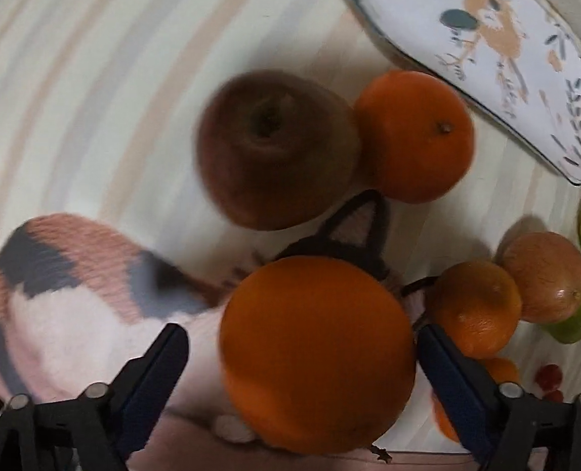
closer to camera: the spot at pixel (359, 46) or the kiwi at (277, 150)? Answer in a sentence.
Checking the spot at pixel (359, 46) against the kiwi at (277, 150), the one with less depth is the kiwi at (277, 150).

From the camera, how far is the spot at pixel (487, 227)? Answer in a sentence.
Relative to the camera, the spot at pixel (487, 227) sits at a depth of 181 mm.

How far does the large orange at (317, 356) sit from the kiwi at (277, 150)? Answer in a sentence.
Taking depth into account, the kiwi at (277, 150) and the large orange at (317, 356) are 72 mm apart.

